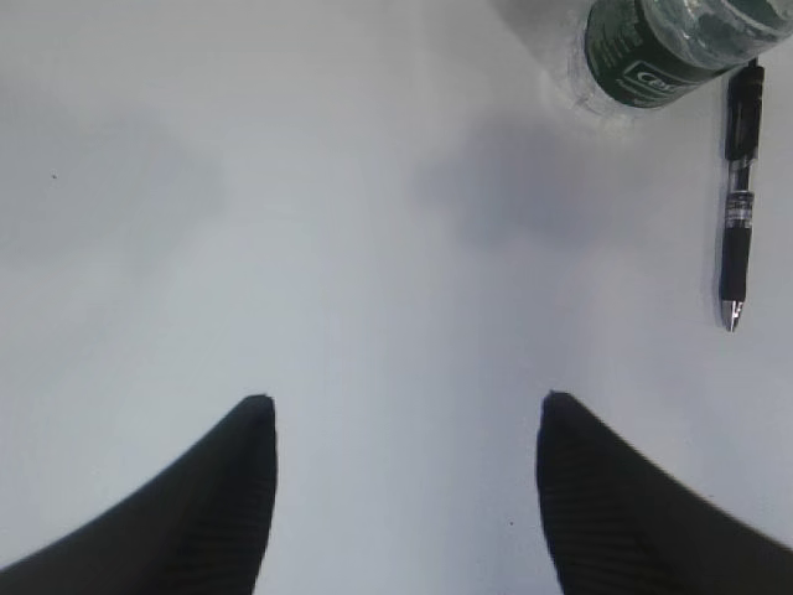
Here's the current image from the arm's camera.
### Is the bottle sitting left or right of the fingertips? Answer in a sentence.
The bottle is positioned to the gripper's right.

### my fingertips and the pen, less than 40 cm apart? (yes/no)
yes

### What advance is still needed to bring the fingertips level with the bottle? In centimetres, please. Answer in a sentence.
Ignoring sideways offset, the bottle is ahead of the fingertips along the tool axis by 16.9 cm.

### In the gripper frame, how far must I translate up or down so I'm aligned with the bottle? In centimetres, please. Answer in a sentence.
The vertical component of the bottle's offset from the gripper axis, in the wrist image, is 6.9 cm up.

